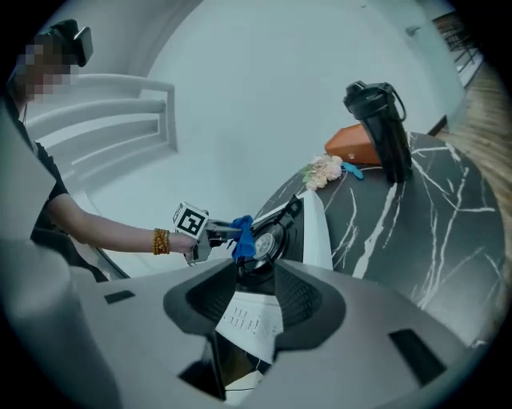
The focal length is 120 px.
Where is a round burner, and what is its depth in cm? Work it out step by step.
Pixel: (264, 244)
Edges: (257, 259), (269, 233)
Apparent size = √((269 - 257)² + (259 - 233)²) = 29 px
True size ≈ 6.6 cm
Depth = focal length · true size / apparent size = 120 · 6.6 / 29 = 27.3 cm
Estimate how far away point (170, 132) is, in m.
0.97
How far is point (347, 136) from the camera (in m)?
0.34
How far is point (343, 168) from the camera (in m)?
0.35
